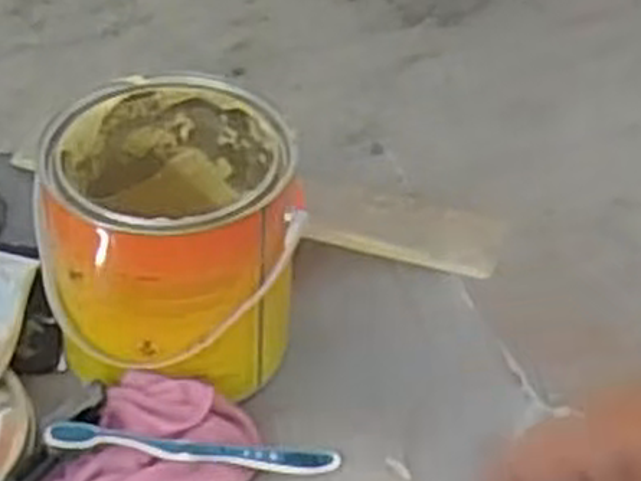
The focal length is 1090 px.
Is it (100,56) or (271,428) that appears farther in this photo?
(100,56)

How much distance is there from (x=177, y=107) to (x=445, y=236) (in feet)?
0.744

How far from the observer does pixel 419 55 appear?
1.730 metres

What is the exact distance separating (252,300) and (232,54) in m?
1.162

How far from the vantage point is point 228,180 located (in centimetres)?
77.6

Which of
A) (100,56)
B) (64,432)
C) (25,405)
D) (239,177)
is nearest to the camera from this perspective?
(64,432)

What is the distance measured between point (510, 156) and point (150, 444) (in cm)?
103.0

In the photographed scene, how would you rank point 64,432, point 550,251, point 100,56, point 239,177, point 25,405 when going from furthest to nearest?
point 100,56, point 550,251, point 239,177, point 25,405, point 64,432

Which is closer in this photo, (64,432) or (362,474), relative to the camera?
(64,432)

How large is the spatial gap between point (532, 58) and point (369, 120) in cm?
28.2

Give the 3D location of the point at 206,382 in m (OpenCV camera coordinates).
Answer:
(-0.072, 0.089, 0.683)

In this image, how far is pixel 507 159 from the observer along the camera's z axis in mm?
1567

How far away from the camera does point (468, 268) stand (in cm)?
80.7

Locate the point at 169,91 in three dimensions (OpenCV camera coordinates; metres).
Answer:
(-0.101, -0.100, 0.722)

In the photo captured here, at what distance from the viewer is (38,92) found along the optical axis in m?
1.655

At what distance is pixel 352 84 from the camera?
1700 millimetres

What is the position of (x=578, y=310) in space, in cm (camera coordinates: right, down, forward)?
(31.0, 8.5, 138.5)

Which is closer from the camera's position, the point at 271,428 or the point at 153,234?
the point at 153,234

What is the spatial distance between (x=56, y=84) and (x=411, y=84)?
549 millimetres

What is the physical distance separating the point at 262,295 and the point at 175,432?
0.099 m

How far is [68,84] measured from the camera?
1.674 meters

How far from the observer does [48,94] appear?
165.5cm

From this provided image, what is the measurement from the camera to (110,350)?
66.9 cm
